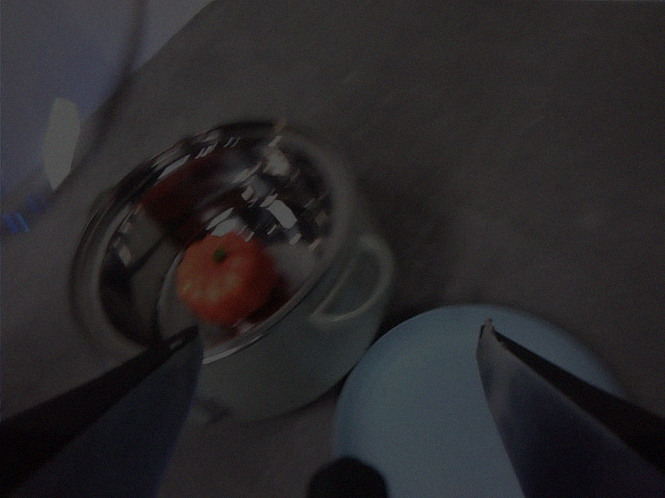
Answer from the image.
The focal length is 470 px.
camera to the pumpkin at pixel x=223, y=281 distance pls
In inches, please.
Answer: 14.3 inches
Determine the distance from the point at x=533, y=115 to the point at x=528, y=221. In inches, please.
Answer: 5.5 inches
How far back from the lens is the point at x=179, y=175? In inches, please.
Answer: 16.5 inches
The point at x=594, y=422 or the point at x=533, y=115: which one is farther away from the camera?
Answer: the point at x=533, y=115
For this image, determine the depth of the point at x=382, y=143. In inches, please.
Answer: 21.5 inches
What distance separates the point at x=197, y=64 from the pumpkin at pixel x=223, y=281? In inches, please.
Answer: 21.8 inches
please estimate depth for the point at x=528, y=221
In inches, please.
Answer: 17.0 inches
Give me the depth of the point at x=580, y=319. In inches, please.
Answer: 14.6 inches
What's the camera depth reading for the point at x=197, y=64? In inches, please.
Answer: 30.8 inches
